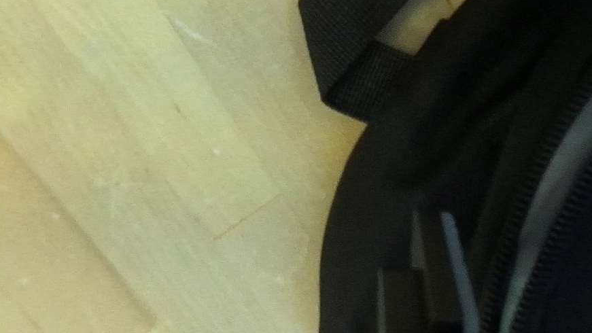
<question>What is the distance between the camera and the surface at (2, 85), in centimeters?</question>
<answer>Roughly 20.0 cm from the viewpoint.</answer>
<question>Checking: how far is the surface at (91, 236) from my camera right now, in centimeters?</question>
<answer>Maybe 21.6 cm.</answer>
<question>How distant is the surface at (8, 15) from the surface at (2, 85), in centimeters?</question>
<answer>Around 1.8 cm.</answer>
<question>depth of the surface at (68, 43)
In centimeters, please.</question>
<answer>Approximately 20.4 cm.</answer>
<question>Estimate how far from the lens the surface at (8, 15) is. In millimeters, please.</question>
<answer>The surface at (8, 15) sits about 197 mm away.</answer>
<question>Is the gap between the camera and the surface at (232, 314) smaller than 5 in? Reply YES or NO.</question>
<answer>NO</answer>
